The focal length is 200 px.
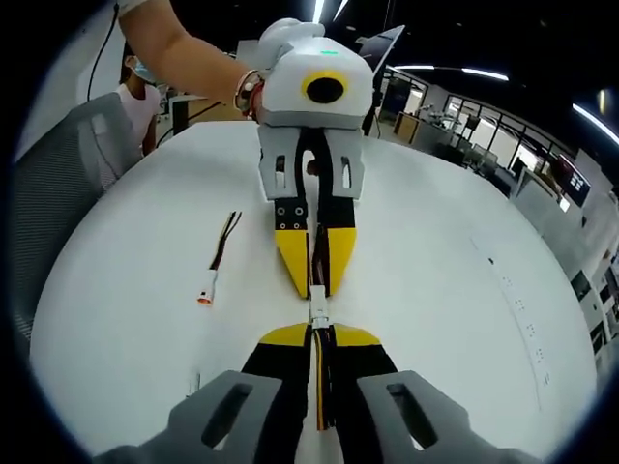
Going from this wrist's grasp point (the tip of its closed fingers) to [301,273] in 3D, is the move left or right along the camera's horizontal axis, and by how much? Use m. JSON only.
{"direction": "left", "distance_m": 0.022}

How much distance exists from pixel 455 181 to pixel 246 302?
22.79 inches

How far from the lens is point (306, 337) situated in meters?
0.10

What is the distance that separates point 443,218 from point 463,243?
0.05 meters

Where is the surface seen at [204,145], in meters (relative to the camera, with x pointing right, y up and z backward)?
(-0.220, 0.174, -0.328)

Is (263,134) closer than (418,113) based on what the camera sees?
Yes

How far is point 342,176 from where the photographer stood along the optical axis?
0.482 ft

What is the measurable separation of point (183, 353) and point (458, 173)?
2.591 feet

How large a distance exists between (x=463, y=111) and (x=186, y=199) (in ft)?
22.26

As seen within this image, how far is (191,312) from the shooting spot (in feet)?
0.37

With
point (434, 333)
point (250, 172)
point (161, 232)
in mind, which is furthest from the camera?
point (250, 172)

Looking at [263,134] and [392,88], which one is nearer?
[263,134]

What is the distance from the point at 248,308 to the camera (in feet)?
0.42

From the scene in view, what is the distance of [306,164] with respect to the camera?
31.4cm

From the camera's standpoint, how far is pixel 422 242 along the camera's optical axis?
0.22 metres

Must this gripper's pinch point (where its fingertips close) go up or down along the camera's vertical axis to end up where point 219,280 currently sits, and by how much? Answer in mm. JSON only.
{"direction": "up", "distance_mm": 21}

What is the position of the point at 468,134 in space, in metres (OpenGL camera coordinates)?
(3.846, 2.535, -3.665)

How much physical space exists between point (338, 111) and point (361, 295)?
0.448 feet

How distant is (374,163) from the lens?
0.38 m

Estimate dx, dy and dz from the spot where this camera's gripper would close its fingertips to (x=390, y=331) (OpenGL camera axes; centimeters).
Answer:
(4.2, -1.6, -0.4)

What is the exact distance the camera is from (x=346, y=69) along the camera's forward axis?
0.09 metres

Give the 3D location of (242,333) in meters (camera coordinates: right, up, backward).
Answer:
(-0.048, -0.063, -0.114)

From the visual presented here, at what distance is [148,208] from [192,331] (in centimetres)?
16.5

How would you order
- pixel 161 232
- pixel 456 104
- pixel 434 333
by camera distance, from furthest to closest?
pixel 456 104 → pixel 161 232 → pixel 434 333

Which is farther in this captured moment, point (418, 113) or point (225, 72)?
point (418, 113)

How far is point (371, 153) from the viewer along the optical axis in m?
0.44

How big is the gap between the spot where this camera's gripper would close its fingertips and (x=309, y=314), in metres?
0.02
